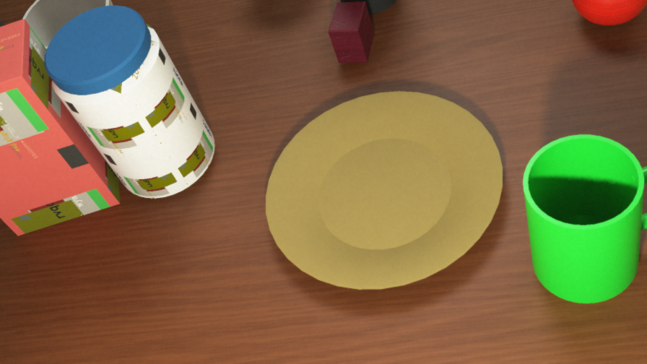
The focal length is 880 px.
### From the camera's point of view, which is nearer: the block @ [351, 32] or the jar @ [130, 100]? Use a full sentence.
Comparing the block @ [351, 32] with the jar @ [130, 100], the nearer to the camera is the jar.

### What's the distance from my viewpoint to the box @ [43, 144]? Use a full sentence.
The box @ [43, 144] sits 684 millimetres from the camera.

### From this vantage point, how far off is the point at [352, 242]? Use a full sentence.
By my estimate, the point at [352, 242] is 670 millimetres from the camera.

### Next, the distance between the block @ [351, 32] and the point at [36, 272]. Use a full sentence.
The distance from the block @ [351, 32] to the point at [36, 272] is 335 millimetres.

